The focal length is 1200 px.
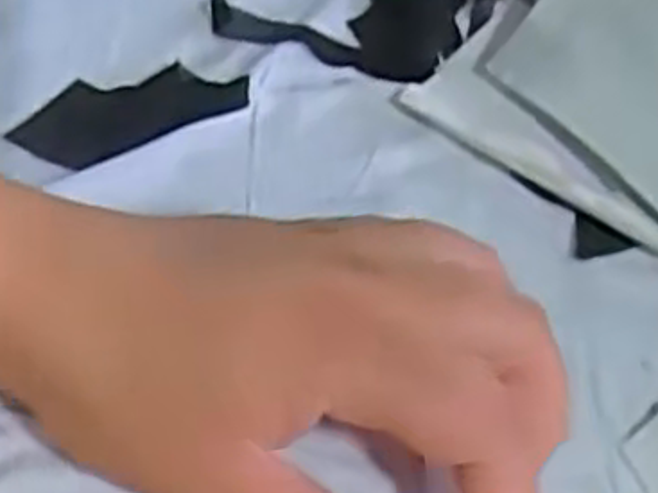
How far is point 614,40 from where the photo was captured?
1.200 ft

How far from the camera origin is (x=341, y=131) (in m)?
0.352

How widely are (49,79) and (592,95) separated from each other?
0.157 metres

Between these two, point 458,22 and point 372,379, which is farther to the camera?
point 458,22

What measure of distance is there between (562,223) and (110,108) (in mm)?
133

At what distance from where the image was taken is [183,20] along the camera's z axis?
363 millimetres

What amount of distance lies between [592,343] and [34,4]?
0.614ft

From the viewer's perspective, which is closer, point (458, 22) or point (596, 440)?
point (596, 440)

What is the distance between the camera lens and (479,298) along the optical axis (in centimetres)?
27.3

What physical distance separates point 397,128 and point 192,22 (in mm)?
70

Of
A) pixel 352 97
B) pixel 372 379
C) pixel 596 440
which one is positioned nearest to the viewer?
pixel 372 379

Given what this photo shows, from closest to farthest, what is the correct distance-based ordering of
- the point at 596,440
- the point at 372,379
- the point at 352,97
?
the point at 372,379 → the point at 596,440 → the point at 352,97

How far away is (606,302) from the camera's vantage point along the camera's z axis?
1.120ft

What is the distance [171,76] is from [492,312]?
127 mm

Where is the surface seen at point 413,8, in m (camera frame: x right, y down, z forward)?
(0.026, -0.074, 0.382)

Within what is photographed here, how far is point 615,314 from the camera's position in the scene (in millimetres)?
339

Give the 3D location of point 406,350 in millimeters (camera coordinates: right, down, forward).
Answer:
(16, 22, 261)

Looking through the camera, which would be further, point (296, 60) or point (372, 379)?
point (296, 60)

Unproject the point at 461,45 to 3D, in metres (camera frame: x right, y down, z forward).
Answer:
(0.040, -0.061, 0.375)

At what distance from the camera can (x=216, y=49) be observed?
360mm

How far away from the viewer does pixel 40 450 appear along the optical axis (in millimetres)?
288

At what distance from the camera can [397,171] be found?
1.142 feet

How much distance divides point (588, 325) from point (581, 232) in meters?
0.028
